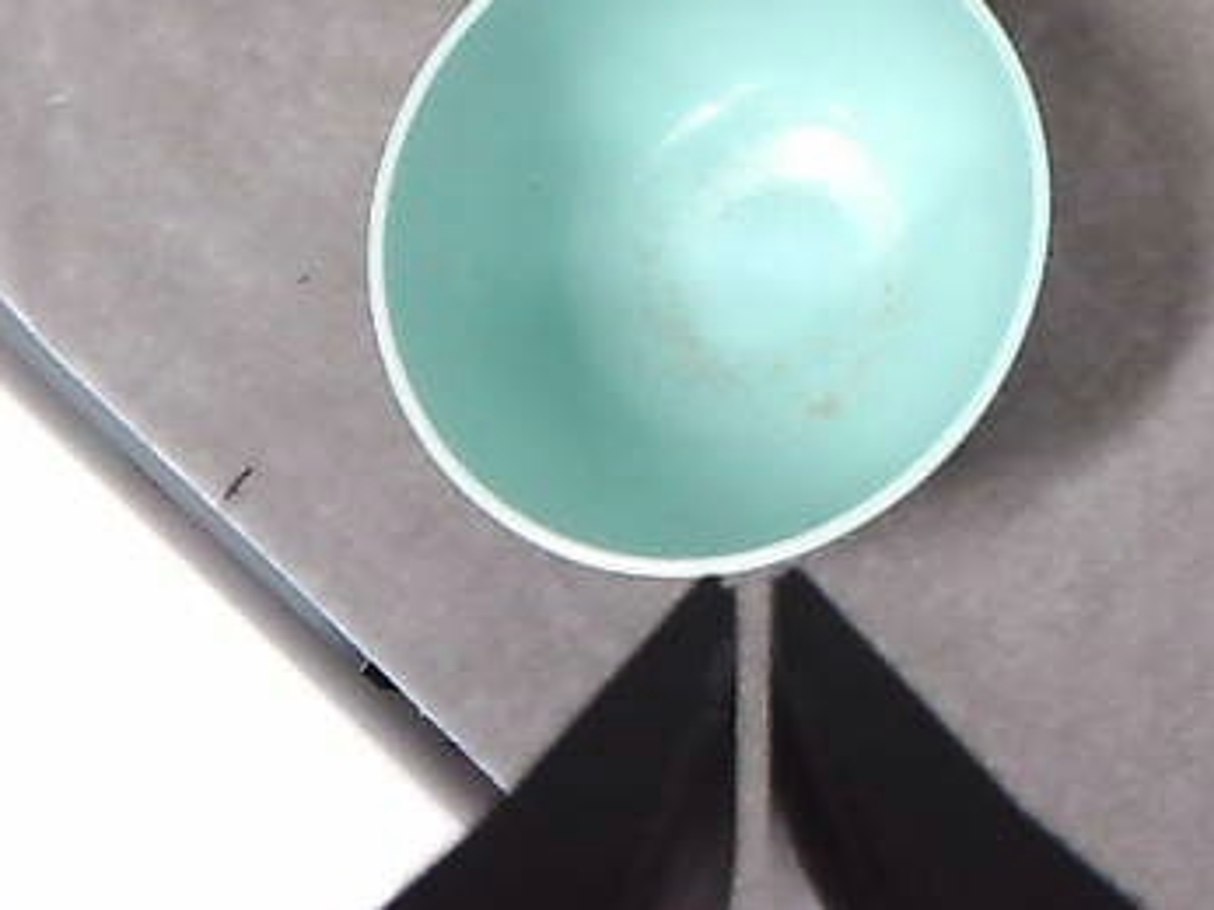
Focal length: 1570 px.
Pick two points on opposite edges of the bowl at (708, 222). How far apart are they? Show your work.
Physical span ≈ 11.8 cm
Edges: (369, 231), (1047, 231)
Span in the image = 1047 − 369 = 678 px
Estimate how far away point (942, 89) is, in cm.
29.2
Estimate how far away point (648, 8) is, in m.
0.30
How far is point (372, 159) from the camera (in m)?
0.35
